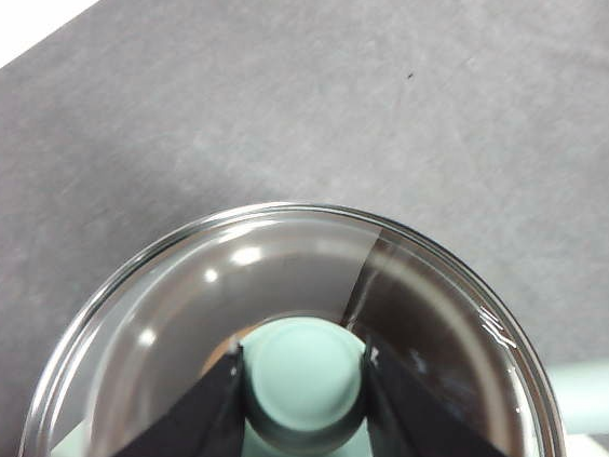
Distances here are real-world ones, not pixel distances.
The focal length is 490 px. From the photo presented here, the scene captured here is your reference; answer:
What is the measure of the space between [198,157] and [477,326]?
0.288 m

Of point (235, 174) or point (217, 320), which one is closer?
point (217, 320)

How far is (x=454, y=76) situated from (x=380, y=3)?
0.109 m

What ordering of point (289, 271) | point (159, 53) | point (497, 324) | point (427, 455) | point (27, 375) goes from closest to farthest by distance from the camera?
point (427, 455) → point (497, 324) → point (289, 271) → point (27, 375) → point (159, 53)

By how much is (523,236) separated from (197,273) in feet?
0.902

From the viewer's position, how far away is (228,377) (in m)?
0.101

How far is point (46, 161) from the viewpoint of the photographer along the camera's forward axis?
0.397 meters

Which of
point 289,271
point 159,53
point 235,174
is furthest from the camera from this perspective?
point 159,53

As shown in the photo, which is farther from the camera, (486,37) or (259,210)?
(486,37)

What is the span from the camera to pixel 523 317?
1.107 feet

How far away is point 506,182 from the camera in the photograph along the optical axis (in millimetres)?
386

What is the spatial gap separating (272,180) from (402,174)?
0.103 m

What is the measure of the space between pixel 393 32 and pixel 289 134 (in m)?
0.149

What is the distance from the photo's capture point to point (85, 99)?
1.396 feet

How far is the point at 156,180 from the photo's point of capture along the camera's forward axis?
0.388m

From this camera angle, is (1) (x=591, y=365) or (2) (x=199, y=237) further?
(1) (x=591, y=365)

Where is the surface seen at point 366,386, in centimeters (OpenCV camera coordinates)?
(1.4, 3.5, 10.9)

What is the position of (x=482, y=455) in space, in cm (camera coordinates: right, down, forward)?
(2.7, 3.4, 7.3)

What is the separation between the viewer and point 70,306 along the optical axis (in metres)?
0.341

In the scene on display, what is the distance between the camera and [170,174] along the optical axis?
39.1cm

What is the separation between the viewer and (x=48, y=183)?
0.388m

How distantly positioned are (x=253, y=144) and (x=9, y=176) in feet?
0.635

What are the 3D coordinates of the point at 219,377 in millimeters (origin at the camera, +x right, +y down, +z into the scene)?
(-17, 31, 100)
